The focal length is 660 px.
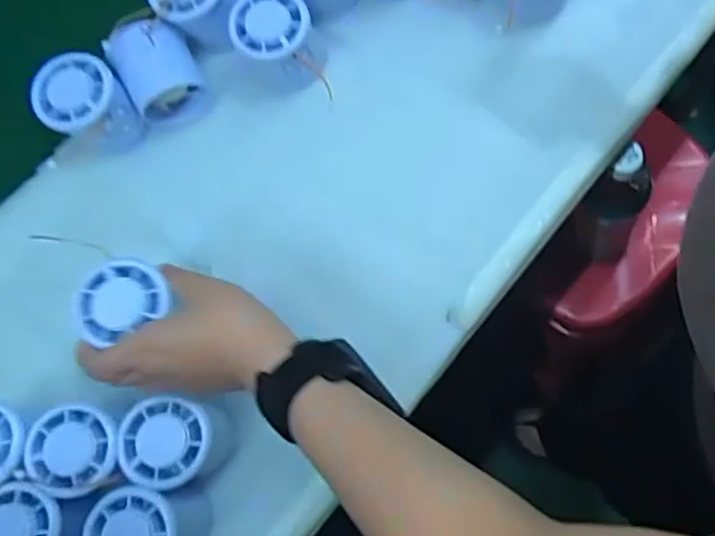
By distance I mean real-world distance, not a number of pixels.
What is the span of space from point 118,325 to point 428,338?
19.4 cm

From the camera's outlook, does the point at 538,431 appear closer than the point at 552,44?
No

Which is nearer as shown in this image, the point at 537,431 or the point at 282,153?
the point at 282,153

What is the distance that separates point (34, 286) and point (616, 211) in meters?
0.467

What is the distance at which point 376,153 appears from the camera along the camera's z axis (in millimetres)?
528

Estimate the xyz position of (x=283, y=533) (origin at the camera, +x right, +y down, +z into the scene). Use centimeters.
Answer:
(-4.7, 18.1, 47.3)

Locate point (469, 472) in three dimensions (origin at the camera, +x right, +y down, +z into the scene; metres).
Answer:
(0.058, 0.104, 0.335)

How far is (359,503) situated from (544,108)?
0.323 meters

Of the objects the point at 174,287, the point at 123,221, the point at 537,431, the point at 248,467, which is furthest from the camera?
the point at 537,431

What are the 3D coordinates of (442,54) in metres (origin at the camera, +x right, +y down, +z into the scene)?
(0.068, -0.168, 0.518)

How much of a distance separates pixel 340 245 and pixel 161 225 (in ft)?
0.438

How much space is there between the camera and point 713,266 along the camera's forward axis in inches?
7.46

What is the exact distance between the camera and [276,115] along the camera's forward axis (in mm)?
542

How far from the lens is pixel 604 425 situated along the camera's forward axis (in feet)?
3.222

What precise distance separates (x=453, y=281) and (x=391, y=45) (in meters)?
0.194

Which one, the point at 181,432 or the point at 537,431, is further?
the point at 537,431

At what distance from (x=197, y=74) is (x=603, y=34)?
0.308m

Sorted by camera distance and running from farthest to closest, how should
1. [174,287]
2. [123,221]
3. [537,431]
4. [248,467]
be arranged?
[537,431] → [123,221] → [248,467] → [174,287]

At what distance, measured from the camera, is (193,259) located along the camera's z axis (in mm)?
527

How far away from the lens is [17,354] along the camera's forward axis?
1.769ft

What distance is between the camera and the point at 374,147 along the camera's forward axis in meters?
0.528

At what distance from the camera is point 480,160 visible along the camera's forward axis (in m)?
0.507

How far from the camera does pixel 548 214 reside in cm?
48.1
